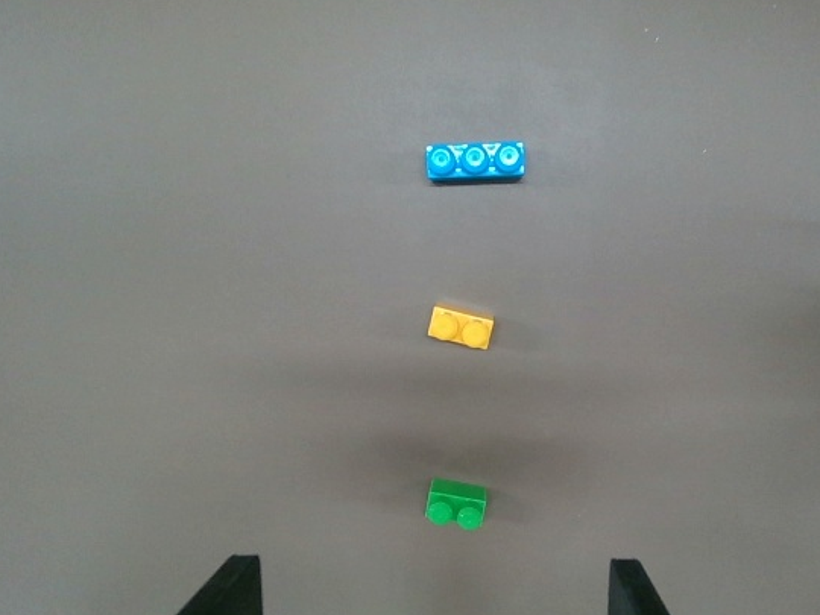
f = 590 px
How far is the yellow block near <451, 325> in front of your fingers, counting only the direction they point? Give it in cm.
43.9cm
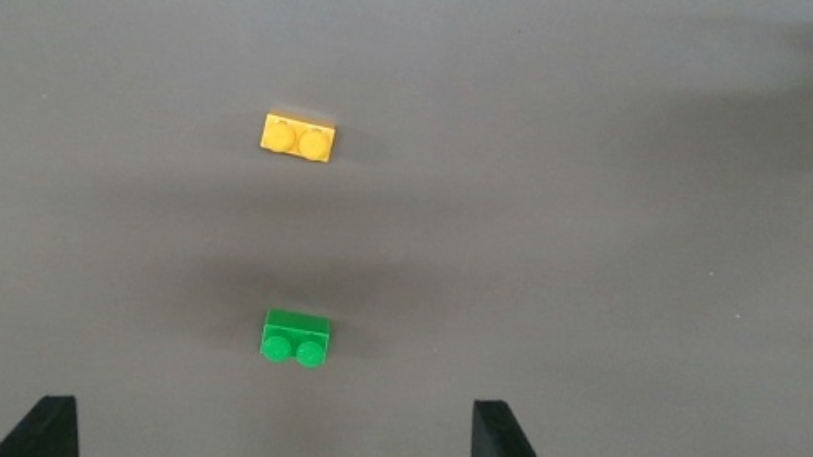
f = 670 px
How far is the yellow block near <286, 135> in front of your fingers, counting only the direction they point? Give it in cm.
43.9cm
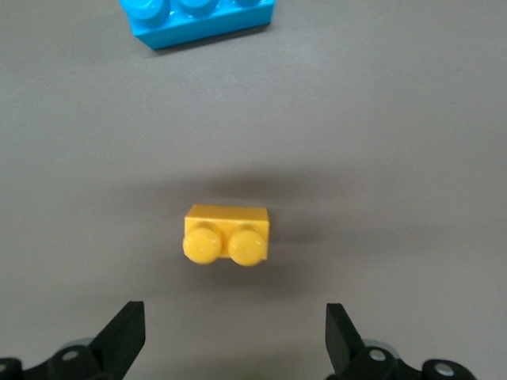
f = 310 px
How far is the yellow block near <219, 231> in front of your fingers, counting only the direction they point? Give it in cm.
6.6cm
